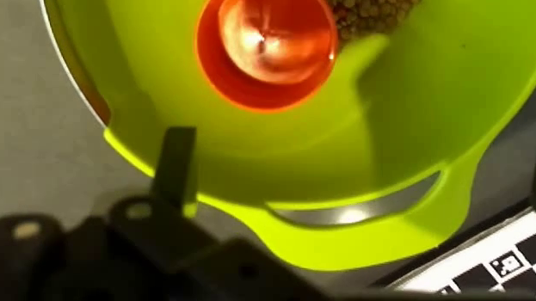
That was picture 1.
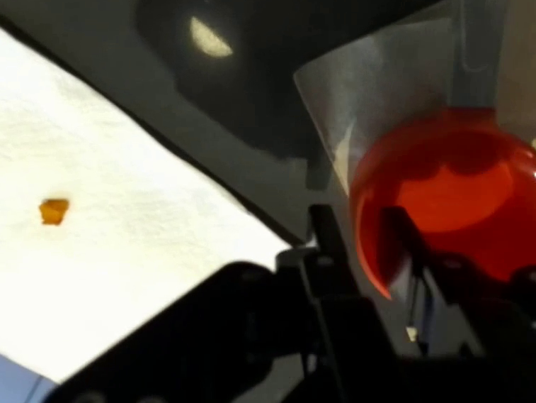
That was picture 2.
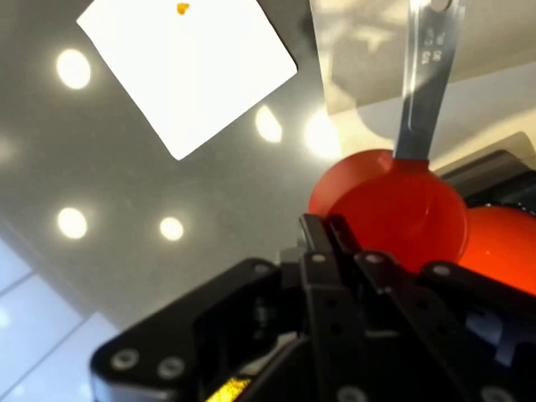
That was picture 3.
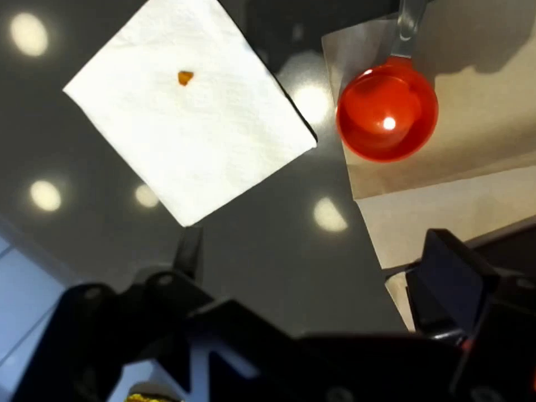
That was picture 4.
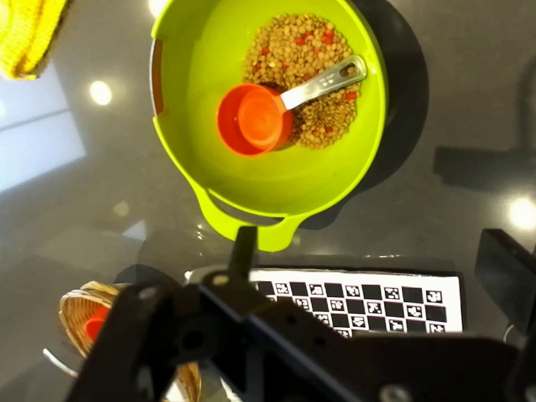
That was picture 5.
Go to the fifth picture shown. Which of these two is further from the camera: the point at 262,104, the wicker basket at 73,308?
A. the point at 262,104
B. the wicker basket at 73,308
B. the wicker basket at 73,308
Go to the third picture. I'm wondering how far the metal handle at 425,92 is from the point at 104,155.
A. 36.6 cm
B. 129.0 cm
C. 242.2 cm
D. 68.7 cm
A. 36.6 cm
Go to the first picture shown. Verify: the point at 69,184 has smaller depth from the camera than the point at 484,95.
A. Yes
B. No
B. No
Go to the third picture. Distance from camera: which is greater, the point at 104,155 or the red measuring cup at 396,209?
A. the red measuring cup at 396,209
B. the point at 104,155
B. the point at 104,155
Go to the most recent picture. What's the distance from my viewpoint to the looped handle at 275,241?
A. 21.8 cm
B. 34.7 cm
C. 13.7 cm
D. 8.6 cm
B. 34.7 cm
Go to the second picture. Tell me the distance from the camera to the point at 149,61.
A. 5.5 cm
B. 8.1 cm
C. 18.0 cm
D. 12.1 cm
C. 18.0 cm
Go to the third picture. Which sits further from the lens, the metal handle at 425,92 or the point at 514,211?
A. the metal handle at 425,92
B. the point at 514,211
B. the point at 514,211
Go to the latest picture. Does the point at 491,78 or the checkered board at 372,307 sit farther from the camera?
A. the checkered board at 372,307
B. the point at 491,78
A. the checkered board at 372,307
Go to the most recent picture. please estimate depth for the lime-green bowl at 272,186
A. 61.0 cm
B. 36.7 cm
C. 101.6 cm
B. 36.7 cm
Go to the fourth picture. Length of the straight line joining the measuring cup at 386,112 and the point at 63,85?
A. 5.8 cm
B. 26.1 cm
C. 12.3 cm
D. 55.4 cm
B. 26.1 cm
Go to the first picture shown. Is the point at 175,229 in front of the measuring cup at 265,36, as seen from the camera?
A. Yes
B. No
A. Yes
